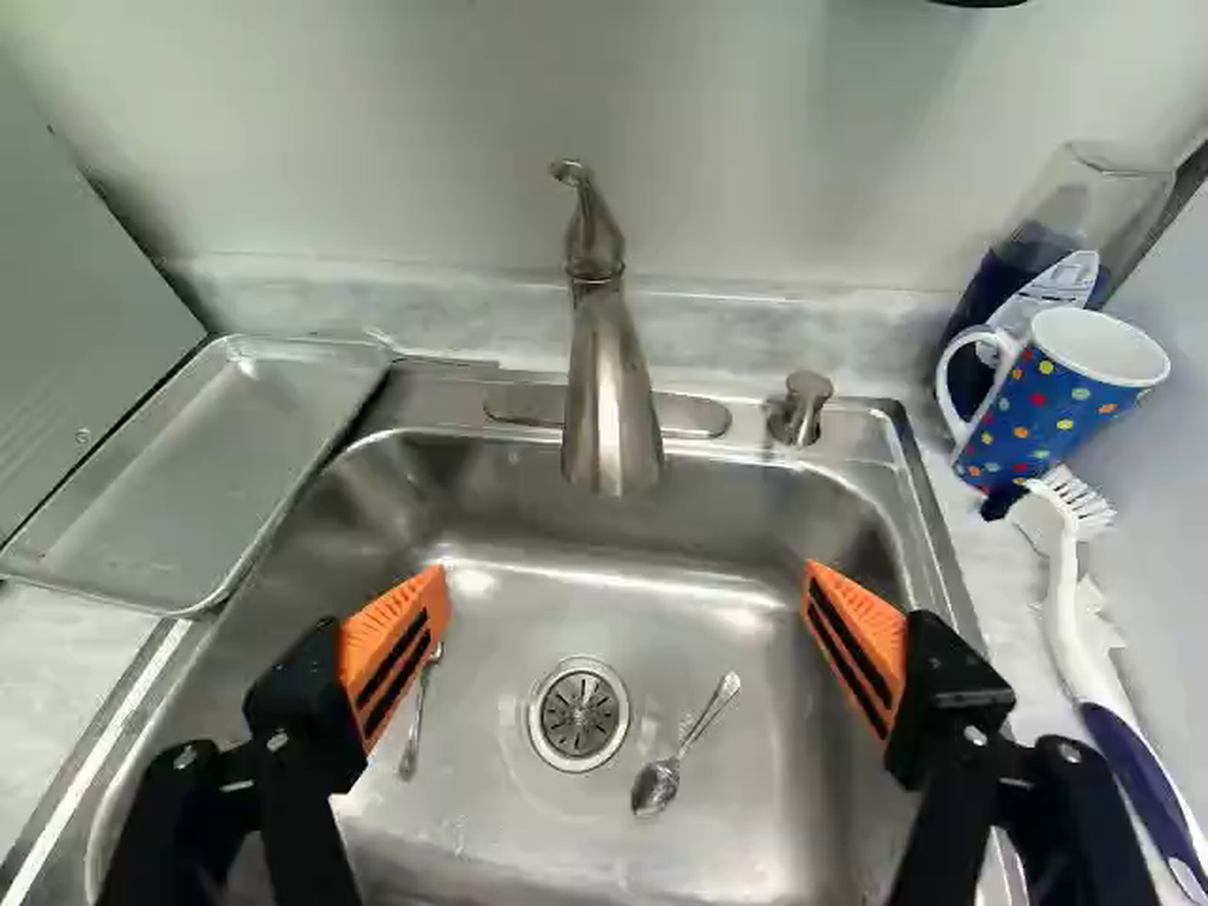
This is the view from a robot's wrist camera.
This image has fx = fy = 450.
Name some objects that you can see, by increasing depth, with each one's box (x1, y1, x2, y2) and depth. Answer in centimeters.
1. metal faucet: [549, 160, 664, 496], 20.8 cm
2. blue polka dot mug: [936, 308, 1170, 493], 30.1 cm
3. blue dish soap bottle: [938, 142, 1174, 419], 31.8 cm
4. metal baking tray: [0, 336, 391, 615], 40.7 cm
5. metal spoon: [630, 672, 740, 817], 45.8 cm
6. metal sink drain: [528, 657, 630, 772], 50.3 cm
7. stainless steel sink: [30, 366, 976, 906], 55.1 cm

